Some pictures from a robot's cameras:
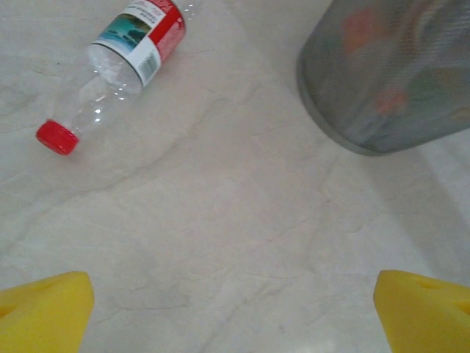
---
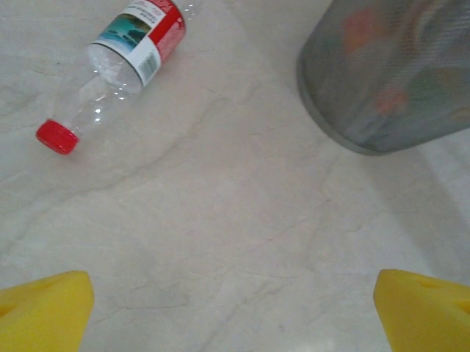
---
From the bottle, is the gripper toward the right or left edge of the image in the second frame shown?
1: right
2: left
1

